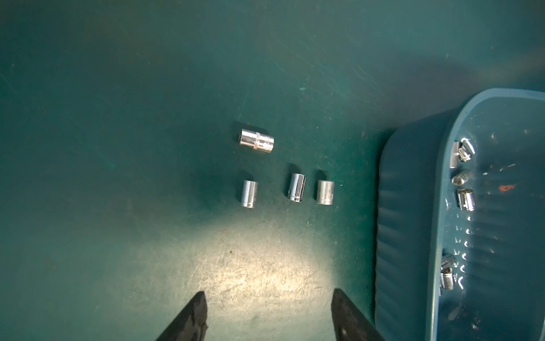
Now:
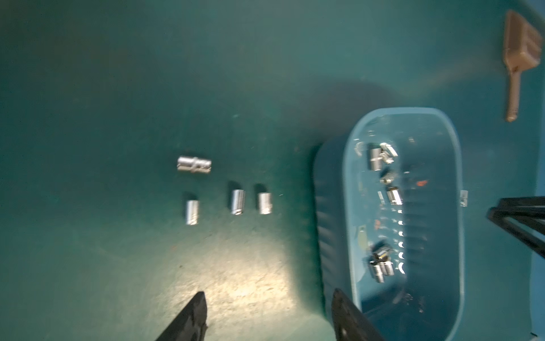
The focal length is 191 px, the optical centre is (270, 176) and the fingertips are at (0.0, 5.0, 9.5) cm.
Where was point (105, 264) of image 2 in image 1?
[156, 240]
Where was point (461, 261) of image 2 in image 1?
out of view
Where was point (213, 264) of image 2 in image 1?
[263, 253]
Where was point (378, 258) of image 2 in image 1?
[441, 269]
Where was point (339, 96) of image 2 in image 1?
[418, 74]
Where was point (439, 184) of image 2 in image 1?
[532, 190]
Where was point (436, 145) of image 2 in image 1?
[539, 142]
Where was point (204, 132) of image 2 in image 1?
[268, 105]
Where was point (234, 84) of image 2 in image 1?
[306, 50]
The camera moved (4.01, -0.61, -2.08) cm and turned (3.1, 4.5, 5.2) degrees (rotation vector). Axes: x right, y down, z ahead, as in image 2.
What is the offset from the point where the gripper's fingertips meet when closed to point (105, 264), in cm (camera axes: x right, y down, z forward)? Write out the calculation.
Match in image 1: (156, 240)
Lens distortion: small
Corrected for the turn = (156, 240) rotated by (-3.1, -4.5, -5.2) degrees = (139, 267)
Parallax in x = 139 - 105 = 34 px
Pixels from centre = 139 - 270 = -131 px
Depth = (focal length · move right - pixels from centre · move ahead) / parallax = (191 · 4.01 - (-131) · (-2.08)) / 34 = (765.91 - 272.48) / 34 = 493.43 / 34 = 14.5 cm
Right of the camera ≈ -12.6 cm
Down from the camera ≈ 6.2 cm
Offset = (right, down, depth) - fingertips = (-12.6, 6.2, 14.5) - (0.0, 5.0, 9.5) = (-12.6, 1.2, 5.0) cm
Between the fingers? no
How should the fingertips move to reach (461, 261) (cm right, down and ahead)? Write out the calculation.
Match in image 1: out of view, so can't triangulate
Depth by eye ≈ 21.3 cm
Right of the camera ≈ 21.5 cm
Down from the camera ≈ 8.8 cm
Offset = (right, down, depth) - fingertips = (21.5, 8.8, 21.3) - (0.0, 5.0, 9.5) = (21.5, 3.8, 11.8) cm
Between the fingers? no
